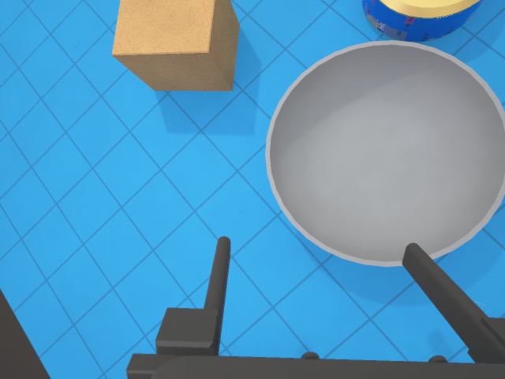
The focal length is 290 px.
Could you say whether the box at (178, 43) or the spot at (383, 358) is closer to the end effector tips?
spot at (383, 358)
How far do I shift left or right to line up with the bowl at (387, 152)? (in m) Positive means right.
0.067
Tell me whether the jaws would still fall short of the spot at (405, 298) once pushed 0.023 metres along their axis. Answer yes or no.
Yes
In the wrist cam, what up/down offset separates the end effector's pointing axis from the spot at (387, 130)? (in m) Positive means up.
0.042
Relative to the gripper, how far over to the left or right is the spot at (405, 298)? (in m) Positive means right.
0.075
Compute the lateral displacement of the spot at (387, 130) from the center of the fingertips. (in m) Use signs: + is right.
0.068
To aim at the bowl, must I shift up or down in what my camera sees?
up
